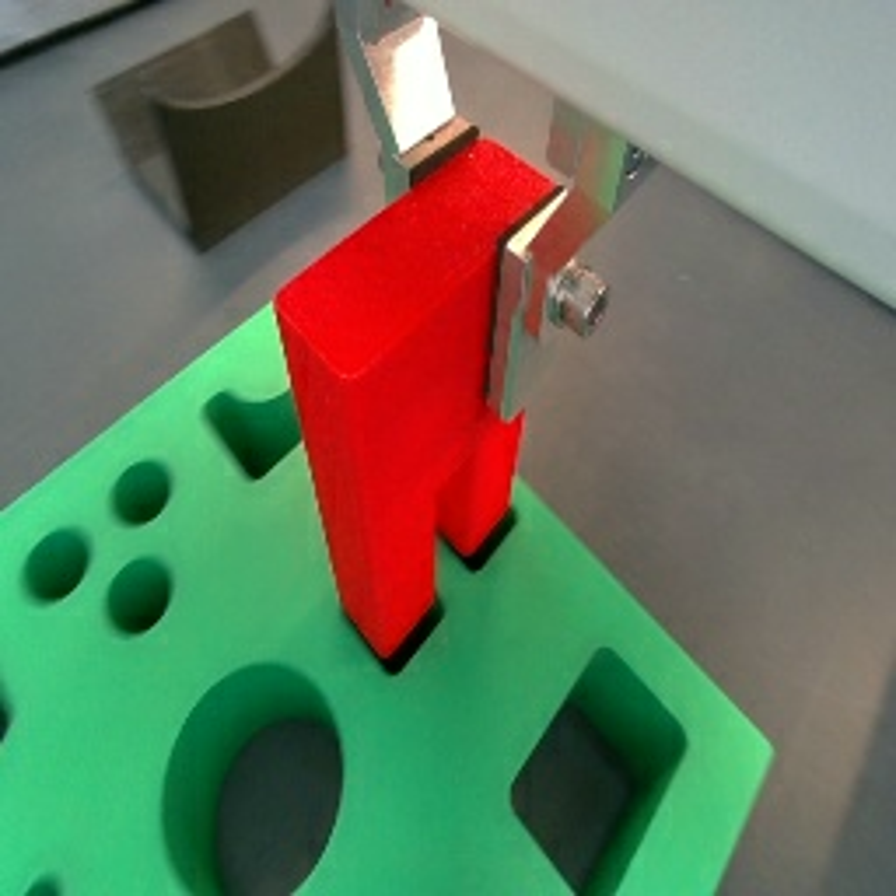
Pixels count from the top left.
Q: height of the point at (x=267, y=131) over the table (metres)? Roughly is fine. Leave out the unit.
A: 0.04
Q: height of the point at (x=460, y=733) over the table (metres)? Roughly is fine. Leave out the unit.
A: 0.05
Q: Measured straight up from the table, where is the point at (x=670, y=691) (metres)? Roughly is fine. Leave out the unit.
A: 0.05
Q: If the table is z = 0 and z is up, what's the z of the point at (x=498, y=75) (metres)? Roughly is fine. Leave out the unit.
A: 0.00
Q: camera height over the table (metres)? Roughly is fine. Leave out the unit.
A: 0.22
